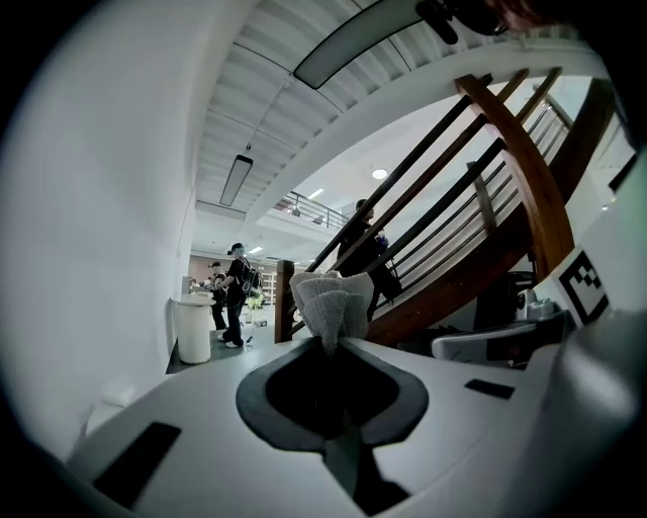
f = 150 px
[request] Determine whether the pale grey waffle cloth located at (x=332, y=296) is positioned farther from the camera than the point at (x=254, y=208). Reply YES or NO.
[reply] NO
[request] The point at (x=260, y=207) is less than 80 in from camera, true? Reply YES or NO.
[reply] NO
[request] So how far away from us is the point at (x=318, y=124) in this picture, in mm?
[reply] I'd estimate 1282 mm.
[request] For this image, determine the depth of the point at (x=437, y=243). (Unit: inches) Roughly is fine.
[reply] Roughly 71 in.
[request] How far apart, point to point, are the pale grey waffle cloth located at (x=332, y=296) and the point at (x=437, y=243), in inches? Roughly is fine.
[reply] Roughly 90 in in a straight line.
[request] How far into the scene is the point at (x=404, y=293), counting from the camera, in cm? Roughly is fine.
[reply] That's 204 cm.
